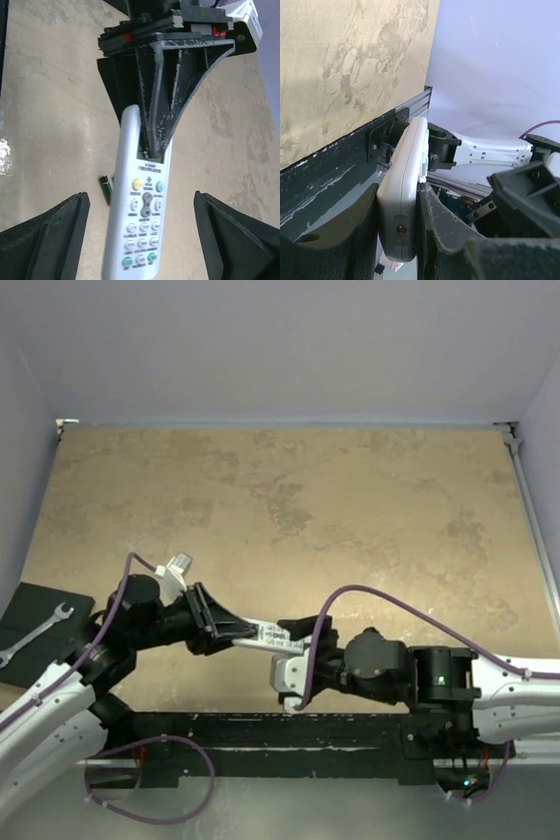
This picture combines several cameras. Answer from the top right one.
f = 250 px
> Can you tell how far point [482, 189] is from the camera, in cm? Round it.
85 cm.
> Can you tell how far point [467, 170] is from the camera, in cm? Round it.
86 cm.
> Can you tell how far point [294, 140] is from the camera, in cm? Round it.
29 cm.
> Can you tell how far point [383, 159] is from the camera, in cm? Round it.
55 cm.
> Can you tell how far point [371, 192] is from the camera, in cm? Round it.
12 cm.
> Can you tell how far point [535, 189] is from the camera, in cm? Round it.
21 cm.
